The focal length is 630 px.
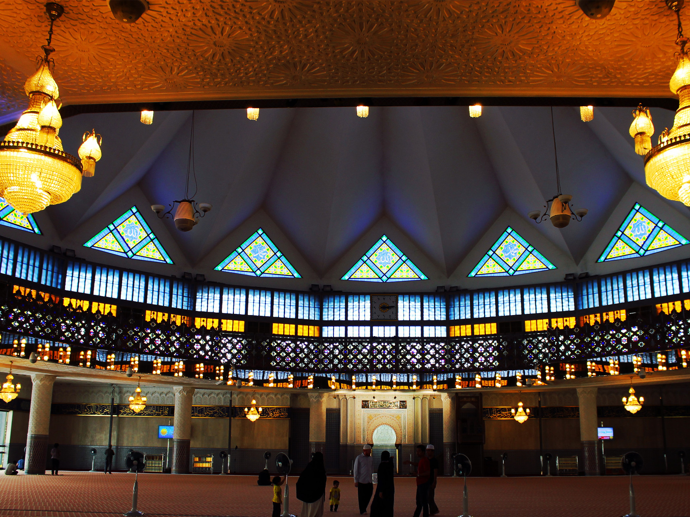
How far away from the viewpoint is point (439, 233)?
105 ft

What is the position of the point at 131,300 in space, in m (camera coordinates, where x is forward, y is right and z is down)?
(28.99, -9.75, 1.93)

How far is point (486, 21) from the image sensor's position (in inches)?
279

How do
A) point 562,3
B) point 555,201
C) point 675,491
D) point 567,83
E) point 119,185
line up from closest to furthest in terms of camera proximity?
1. point 562,3
2. point 567,83
3. point 675,491
4. point 555,201
5. point 119,185

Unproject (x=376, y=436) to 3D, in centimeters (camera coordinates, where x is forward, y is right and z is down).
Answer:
(3231, 163, 920)

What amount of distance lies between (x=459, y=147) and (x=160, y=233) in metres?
15.0

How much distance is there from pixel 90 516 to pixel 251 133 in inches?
794

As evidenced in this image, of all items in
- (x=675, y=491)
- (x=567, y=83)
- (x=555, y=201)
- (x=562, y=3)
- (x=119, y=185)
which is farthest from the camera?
(x=119, y=185)

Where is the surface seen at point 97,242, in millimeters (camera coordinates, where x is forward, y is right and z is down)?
(28566, -11118, -701)

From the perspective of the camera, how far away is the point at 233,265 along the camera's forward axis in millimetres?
32281

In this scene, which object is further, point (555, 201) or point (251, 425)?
point (251, 425)

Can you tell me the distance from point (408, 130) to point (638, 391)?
16875 mm

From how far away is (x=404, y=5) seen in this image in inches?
270

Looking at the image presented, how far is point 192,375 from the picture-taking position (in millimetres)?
28375

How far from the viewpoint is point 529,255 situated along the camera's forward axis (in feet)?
103

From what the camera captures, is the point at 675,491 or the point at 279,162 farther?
the point at 279,162

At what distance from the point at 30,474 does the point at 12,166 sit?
20.9m

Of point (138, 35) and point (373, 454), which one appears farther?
point (373, 454)

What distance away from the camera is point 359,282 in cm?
3327

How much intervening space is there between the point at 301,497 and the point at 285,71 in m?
5.72

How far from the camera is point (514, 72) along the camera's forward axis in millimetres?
8039

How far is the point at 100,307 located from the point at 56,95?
21.8 metres

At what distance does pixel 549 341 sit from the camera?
28666mm
